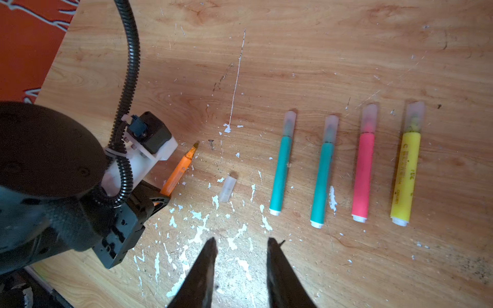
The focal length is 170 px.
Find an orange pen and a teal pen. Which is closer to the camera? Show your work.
Orange pen: pixel (183, 164), depth ≈ 26.9 cm
Teal pen: pixel (317, 217), depth ≈ 20.6 cm
Compare the depths: 20.6 < 26.9
Closer: teal pen
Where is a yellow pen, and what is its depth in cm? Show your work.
Position in the image: (415, 112)
Opposite edges: (398, 225), (416, 102)
Span in the image = sqrt((416 - 398)^2 + (225 - 102)^2) = 124 px
True span ≈ 13.4 cm
Distance from the camera = focal length * true span / span in the image = 170 * 13.4 / 124 = 18.4 cm
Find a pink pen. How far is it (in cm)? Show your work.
Position in the image: (368, 119)
Opposite edges: (358, 221), (370, 104)
Span in the image = sqrt((370 - 358)^2 + (221 - 104)^2) = 118 px
True span ≈ 13.6 cm
Distance from the camera = focal length * true span / span in the image = 170 * 13.6 / 118 = 19.6 cm
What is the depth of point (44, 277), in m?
0.328
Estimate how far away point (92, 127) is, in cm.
37.4
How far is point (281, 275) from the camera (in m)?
0.067
